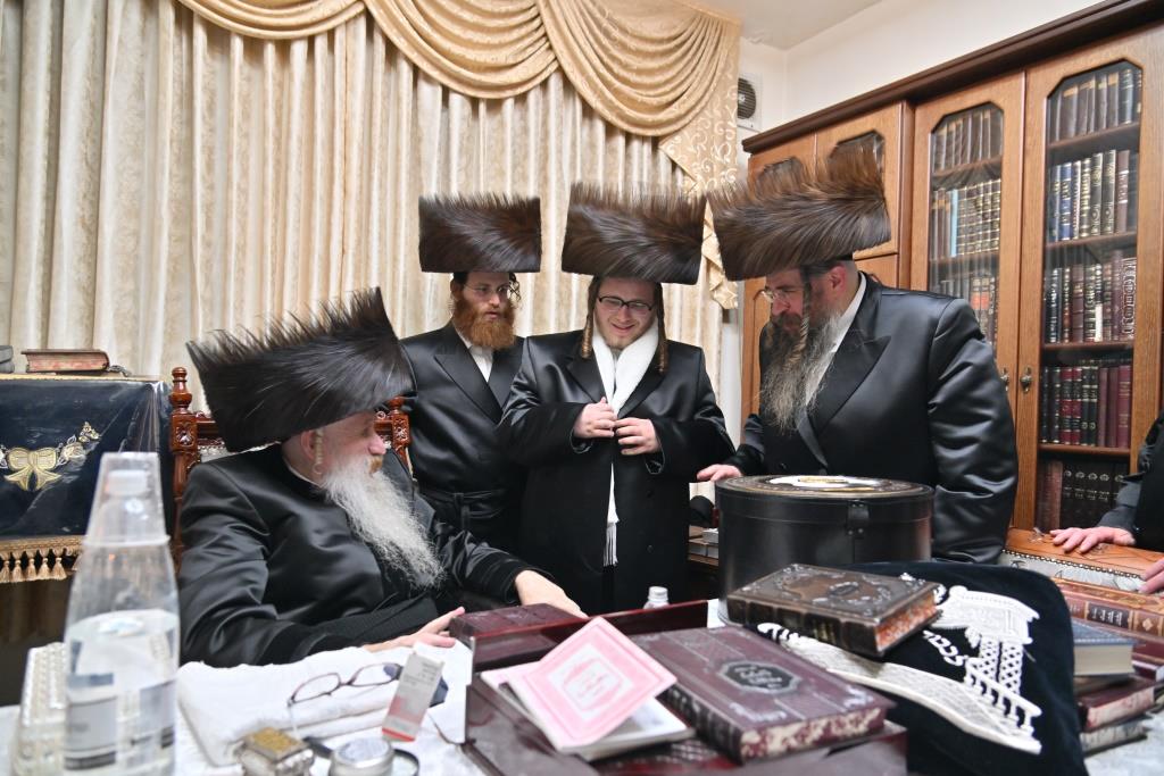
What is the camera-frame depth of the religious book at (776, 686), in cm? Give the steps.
Opposite edges: (631, 637), (843, 742)
True span across the view ~ 23.5 cm
Span in the image = sqrt((843 - 631)**2 + (742 - 637)**2) = 237 px
Focal length ~ 780 px
Distance from the camera = focal length * true span / span in the image = 780 * 23.5 / 237 = 77.3 cm
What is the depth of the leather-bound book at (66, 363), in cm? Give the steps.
Opposite edges: (26, 361), (110, 361)
True span across the view ~ 20.4 cm
Span in the image = 110 - 26 = 84 px
Distance from the camera = focal length * true span / span in the image = 780 * 20.4 / 84 = 189.4 cm
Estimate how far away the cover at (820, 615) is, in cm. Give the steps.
Opposite edges: (725, 597), (936, 618)
True span across the view ~ 30.9 cm
Span in the image = sqrt((936 - 725)**2 + (618 - 597)**2) = 212 px
Distance from the camera = focal length * true span / span in the image = 780 * 30.9 / 212 = 113.7 cm
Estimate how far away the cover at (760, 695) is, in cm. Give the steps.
Opposite edges: (634, 637), (846, 741)
True span across the view ~ 23.5 cm
Span in the image = sqrt((846 - 634)**2 + (741 - 637)**2) = 236 px
Distance from the camera = focal length * true span / span in the image = 780 * 23.5 / 236 = 77.7 cm
